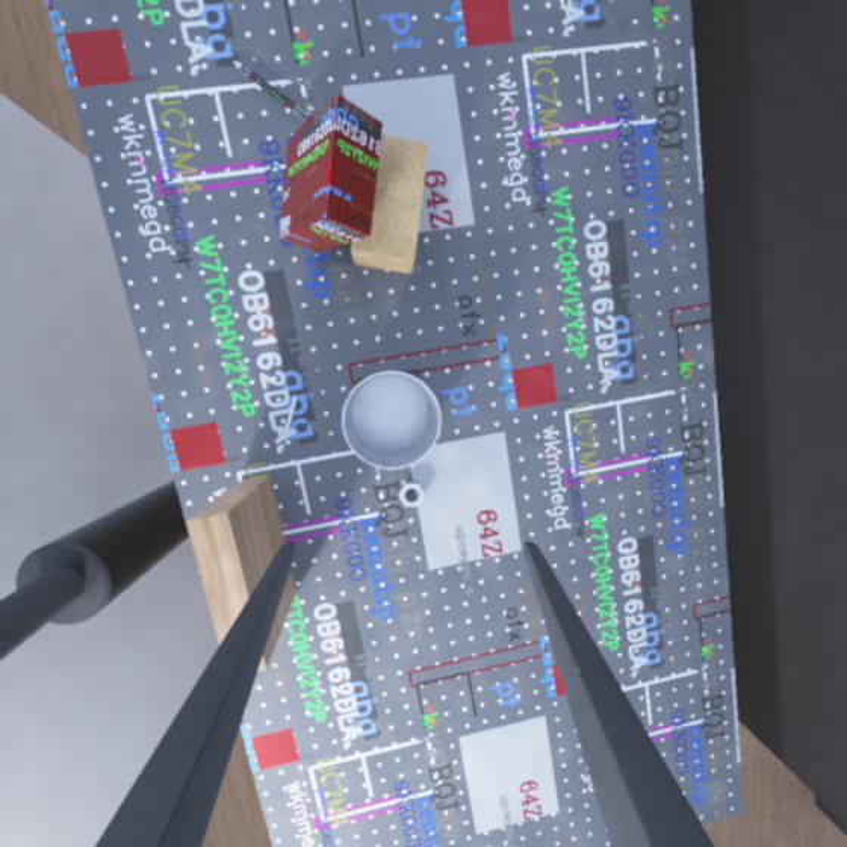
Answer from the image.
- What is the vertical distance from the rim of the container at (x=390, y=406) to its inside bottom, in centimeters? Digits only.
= 7.0
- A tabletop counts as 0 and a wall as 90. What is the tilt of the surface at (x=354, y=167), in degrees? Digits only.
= 36
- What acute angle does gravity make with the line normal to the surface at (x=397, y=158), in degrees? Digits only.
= 0
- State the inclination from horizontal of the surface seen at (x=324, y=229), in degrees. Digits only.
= 90
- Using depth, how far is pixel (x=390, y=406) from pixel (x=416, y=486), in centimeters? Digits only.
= 9.3
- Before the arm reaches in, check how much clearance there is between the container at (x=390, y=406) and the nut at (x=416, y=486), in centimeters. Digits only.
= 3.5
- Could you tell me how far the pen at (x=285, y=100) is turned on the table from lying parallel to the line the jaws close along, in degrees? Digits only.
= 33
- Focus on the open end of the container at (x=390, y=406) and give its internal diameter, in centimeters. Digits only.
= 8.8
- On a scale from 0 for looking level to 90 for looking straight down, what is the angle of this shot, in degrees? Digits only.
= 81
